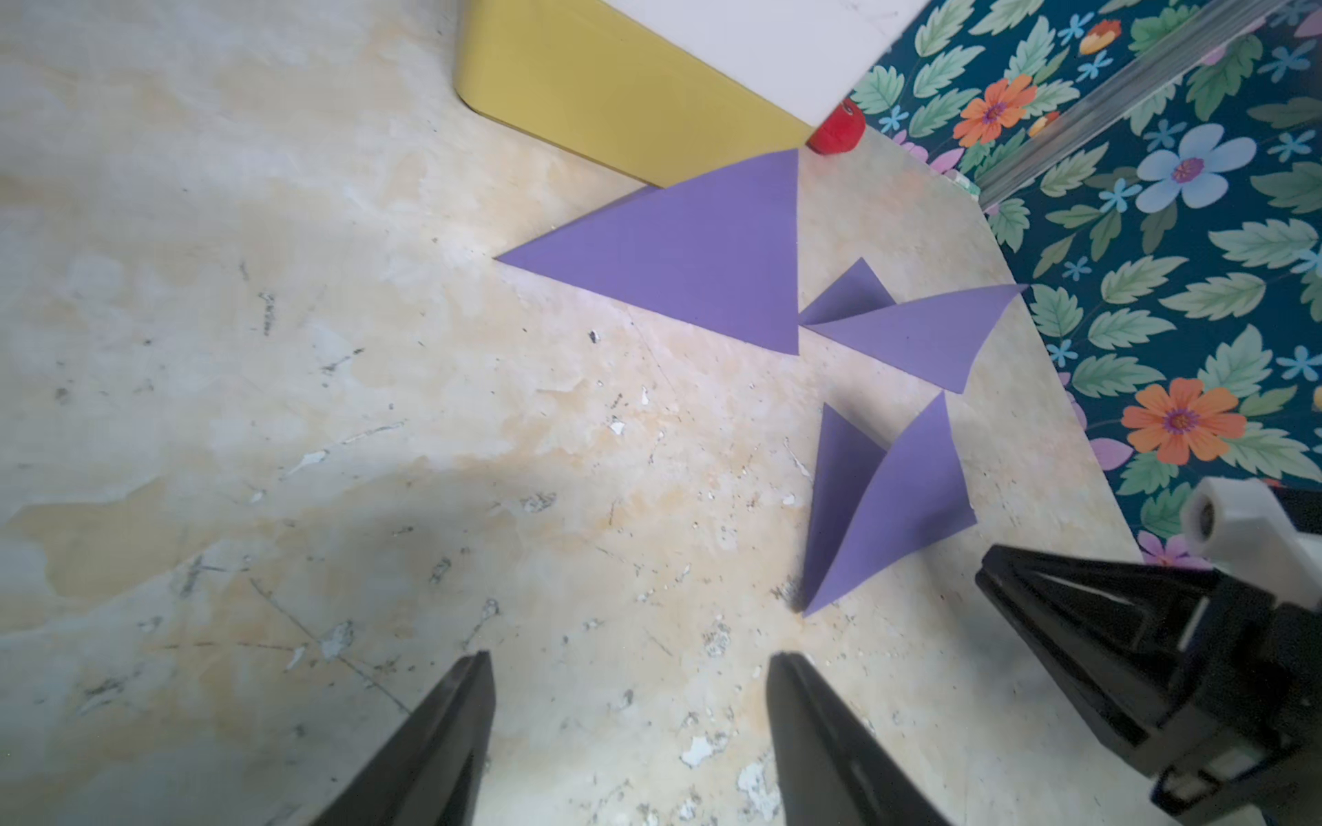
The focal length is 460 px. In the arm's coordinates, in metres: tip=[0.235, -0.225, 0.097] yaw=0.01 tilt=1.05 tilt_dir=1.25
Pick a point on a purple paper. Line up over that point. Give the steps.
Purple paper: pixel (888, 500)
Going straight down, the gripper lands at: (517, 676)
Gap right in the image ≈ 0.192 m
Gap up in the image ≈ 0.082 m
Image right, in the arm's axes = (cos(yaw), sin(yaw)) = (cos(0.01), sin(0.01)) = (1.000, 0.010)
Image up, in the arm's axes = (-sin(yaw), cos(yaw)) = (-0.010, 1.000)
Move = gap right × image right + gap up × image up = 0.192 × (1.000, 0.010) + 0.082 × (-0.010, 1.000) = (0.191, 0.084) m
Goal = tip + move = (0.235, -0.225) + (0.191, 0.084) = (0.426, -0.141) m
Length of the move = √(0.191² + 0.084²) = 0.209 m
Lined up to begin with (within 0.02 m)? 0.209 ≥ 0.02, so no
